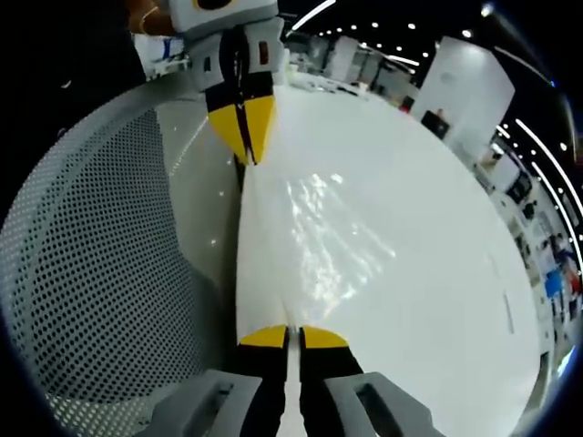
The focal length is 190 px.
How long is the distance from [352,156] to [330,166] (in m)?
0.085

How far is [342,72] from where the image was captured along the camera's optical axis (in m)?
3.381

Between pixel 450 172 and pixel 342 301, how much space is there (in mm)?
736

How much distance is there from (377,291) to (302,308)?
0.086 meters

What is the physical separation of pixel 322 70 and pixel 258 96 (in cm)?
512.7

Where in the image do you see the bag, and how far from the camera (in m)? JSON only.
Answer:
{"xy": [321, 250], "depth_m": 0.204}

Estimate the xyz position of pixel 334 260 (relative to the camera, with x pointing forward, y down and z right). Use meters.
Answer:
(0.200, 0.031, 0.044)

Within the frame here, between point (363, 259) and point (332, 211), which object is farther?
point (332, 211)

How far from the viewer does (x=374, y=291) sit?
0.187 meters

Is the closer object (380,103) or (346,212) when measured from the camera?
(346,212)

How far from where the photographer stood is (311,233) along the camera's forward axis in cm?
21.5

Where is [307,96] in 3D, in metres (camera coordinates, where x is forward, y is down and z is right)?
(0.599, -0.511, 0.055)

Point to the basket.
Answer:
(91, 264)

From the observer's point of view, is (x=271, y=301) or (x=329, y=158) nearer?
(x=271, y=301)

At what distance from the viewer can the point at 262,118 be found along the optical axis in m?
0.110

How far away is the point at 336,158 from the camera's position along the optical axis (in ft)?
1.081

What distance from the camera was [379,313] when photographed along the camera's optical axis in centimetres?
17.2

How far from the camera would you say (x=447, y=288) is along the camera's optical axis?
8.22 inches

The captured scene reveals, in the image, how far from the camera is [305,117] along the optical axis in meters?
0.436
